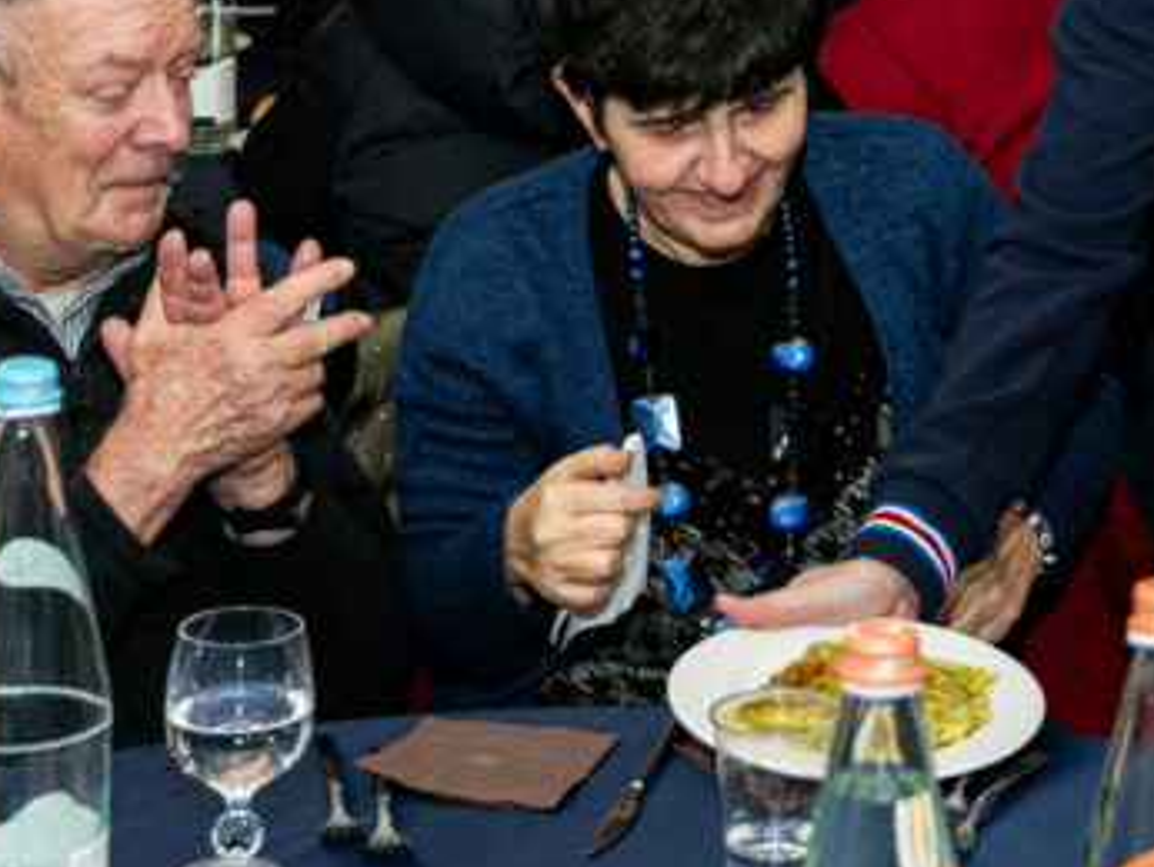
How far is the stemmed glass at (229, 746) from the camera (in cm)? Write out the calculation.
Opposite edges: (239, 604), (239, 858)
Real size across the line of sight: about 15.8 cm
Size in the image = 858 - 604 = 254 px
Focal length: about 2650 px
Depth = focal length * real size / size in the image = 2650 * 15.8 / 254 = 164.8 cm
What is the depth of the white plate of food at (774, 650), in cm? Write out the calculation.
Opposite edges: (675, 662), (1046, 715)
Real size across the line of sight: about 25.9 cm
Size in the image = sqrt((1046 - 675)^2 + (715 - 662)^2) = 375 px
Depth = focal length * real size / size in the image = 2650 * 25.9 / 375 = 183.0 cm
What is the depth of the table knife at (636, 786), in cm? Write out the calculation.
Opposite edges: (680, 727), (591, 859)
Real size across the line of sight: about 10.3 cm
Size in the image = sqrt((680 - 591)^2 + (859 - 727)^2) = 159 px
Depth = focal length * real size / size in the image = 2650 * 10.3 / 159 = 171.7 cm
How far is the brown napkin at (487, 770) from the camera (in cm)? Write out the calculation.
Opposite edges: (364, 756), (594, 770)
Real size across the line of sight: about 15.4 cm
Size in the image = sqrt((594 - 364)^2 + (770 - 756)^2) = 230 px
Depth = focal length * real size / size in the image = 2650 * 15.4 / 230 = 177.4 cm
